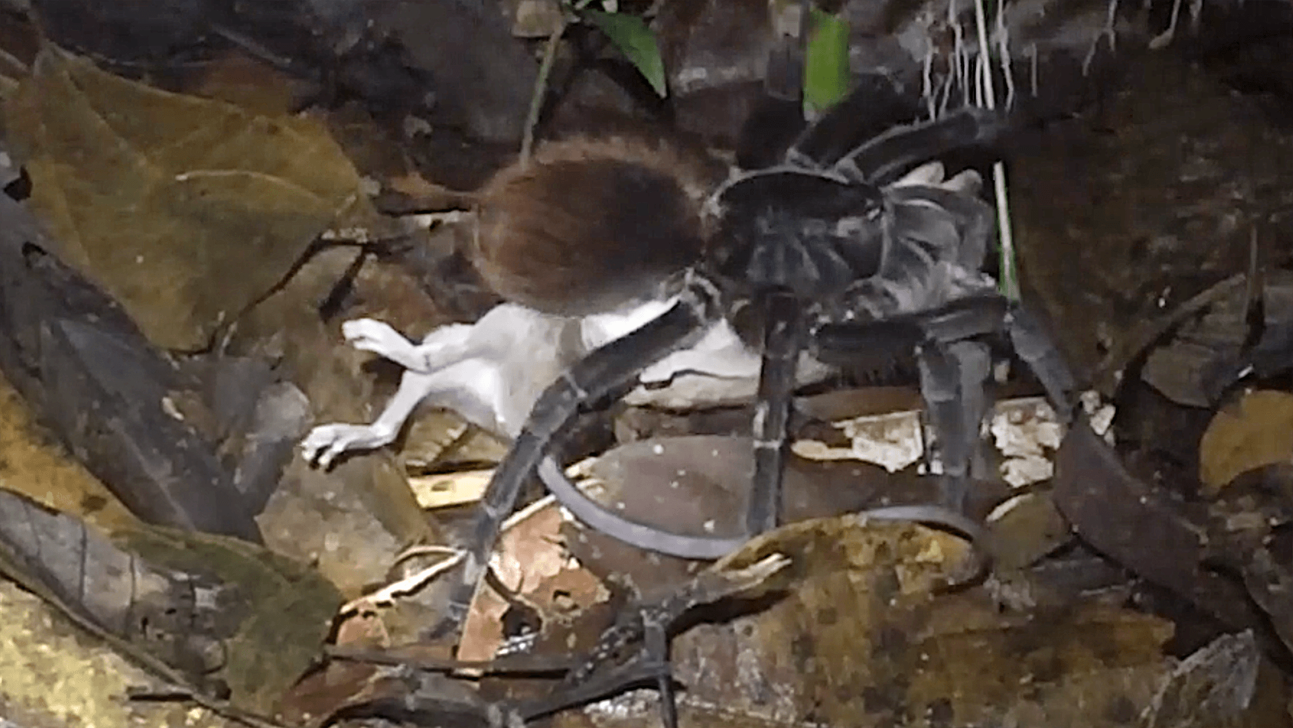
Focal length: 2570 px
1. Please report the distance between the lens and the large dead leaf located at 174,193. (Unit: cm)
about 49.8 centimetres
